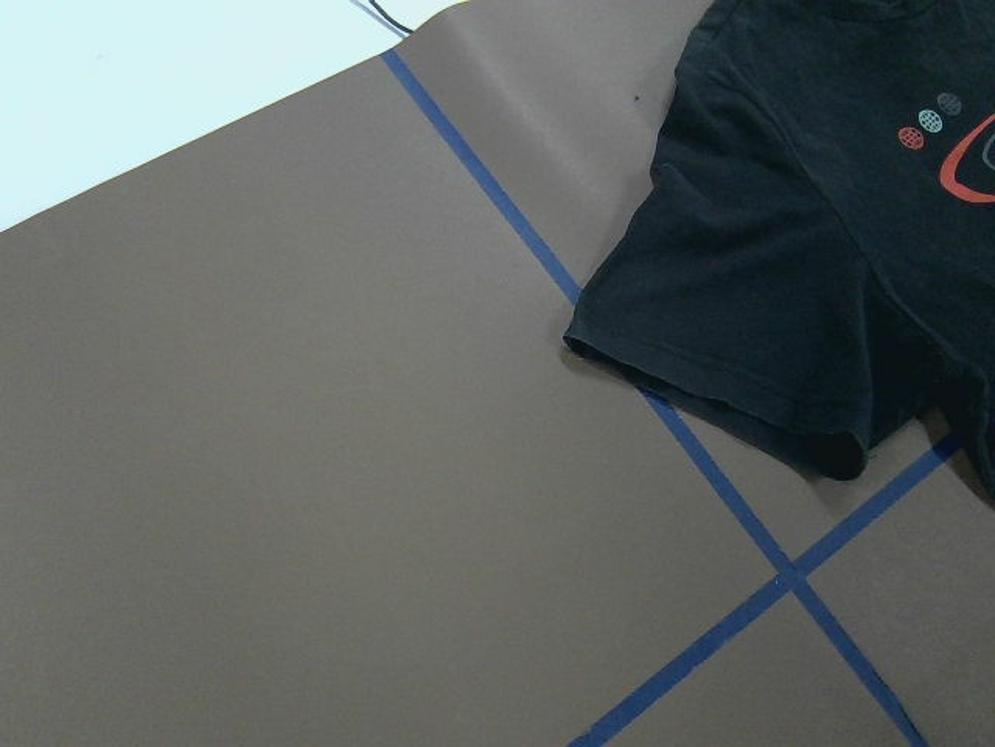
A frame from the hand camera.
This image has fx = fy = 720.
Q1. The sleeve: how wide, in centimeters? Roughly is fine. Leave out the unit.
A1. 19

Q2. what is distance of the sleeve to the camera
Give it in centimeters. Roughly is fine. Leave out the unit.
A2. 43

